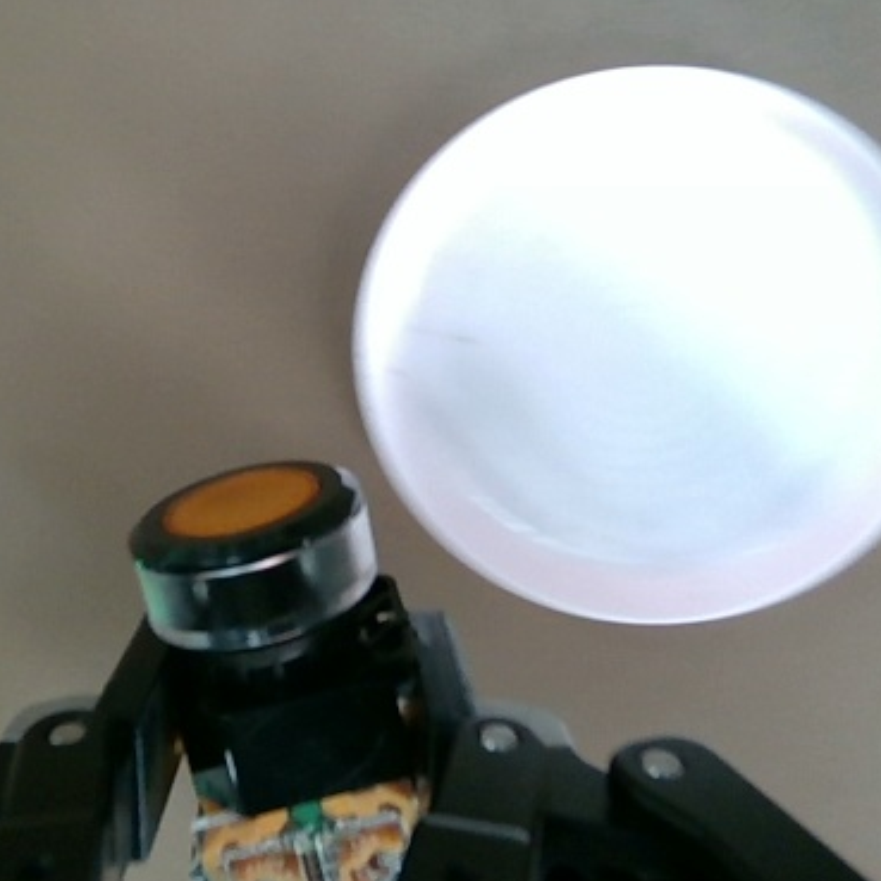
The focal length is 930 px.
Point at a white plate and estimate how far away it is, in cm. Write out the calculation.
Pixel: (660, 313)
Edges: (660, 68), (660, 621)
Apparent size = 621 - 68 = 553 px
Physical size ≈ 18.3 cm
Depth = focal length * physical size / apparent size = 930 * 18.3 / 553 = 30.8 cm
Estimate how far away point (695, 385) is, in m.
0.309
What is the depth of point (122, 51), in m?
0.335
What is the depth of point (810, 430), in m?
0.302
